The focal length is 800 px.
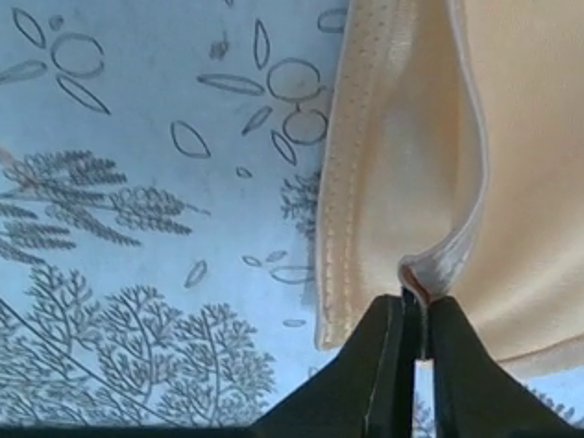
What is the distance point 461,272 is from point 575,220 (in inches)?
1.10

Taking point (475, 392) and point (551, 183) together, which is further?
point (551, 183)

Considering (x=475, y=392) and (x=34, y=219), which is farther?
(x=34, y=219)

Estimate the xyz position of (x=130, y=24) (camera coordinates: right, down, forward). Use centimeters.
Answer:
(-2.6, -3.3, 14.0)

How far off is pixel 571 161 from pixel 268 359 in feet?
0.270

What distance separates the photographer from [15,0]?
13.7 cm

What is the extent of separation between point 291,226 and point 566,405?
0.323 feet

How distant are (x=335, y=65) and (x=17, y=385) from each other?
0.330 feet

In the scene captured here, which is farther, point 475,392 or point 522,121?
point 522,121

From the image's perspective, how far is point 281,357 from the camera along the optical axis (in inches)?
7.39

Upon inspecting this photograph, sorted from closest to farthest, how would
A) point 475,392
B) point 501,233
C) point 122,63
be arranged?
1. point 475,392
2. point 122,63
3. point 501,233

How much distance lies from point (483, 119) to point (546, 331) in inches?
2.57

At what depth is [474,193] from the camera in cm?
16.2

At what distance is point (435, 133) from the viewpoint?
15.6 cm

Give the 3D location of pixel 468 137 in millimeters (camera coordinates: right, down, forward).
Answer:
(36, -16, 157)

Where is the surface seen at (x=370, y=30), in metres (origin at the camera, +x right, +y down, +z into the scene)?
(0.014, -0.034, 0.142)

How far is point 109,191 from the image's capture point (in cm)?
15.9

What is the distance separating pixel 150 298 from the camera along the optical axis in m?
0.175

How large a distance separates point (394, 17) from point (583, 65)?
40 mm

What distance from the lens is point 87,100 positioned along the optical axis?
0.148 m

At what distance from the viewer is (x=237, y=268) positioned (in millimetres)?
172

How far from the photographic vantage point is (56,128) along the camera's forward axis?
0.150 metres

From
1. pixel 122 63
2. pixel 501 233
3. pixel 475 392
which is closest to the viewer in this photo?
pixel 475 392
